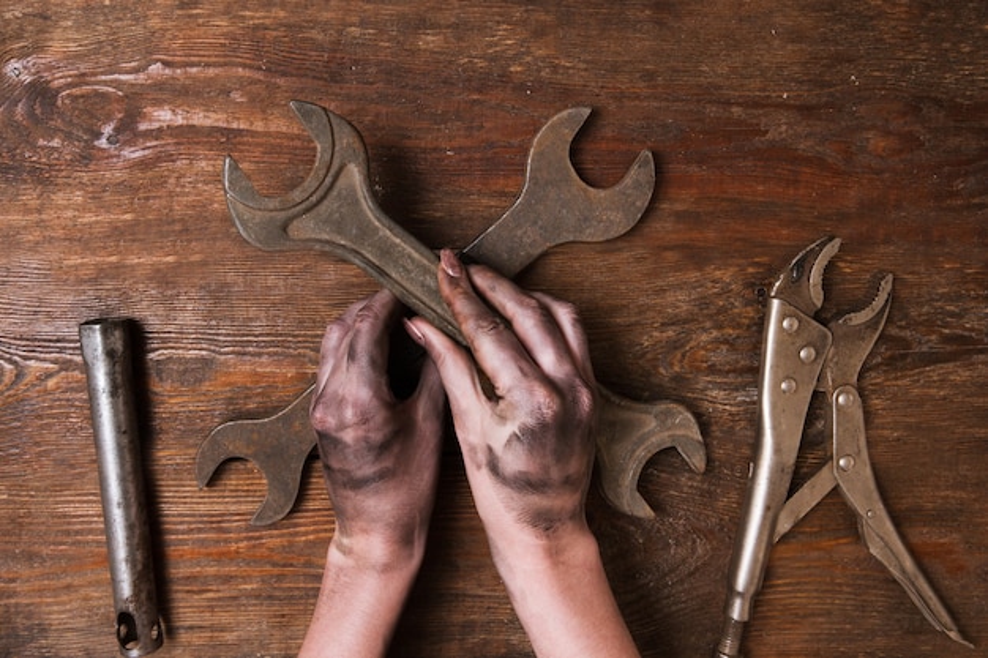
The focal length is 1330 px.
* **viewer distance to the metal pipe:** 838 mm
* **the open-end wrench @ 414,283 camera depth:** 812 mm
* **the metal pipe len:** 212 mm
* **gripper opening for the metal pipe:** 26 mm
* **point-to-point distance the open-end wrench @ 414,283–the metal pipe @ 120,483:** 226 mm
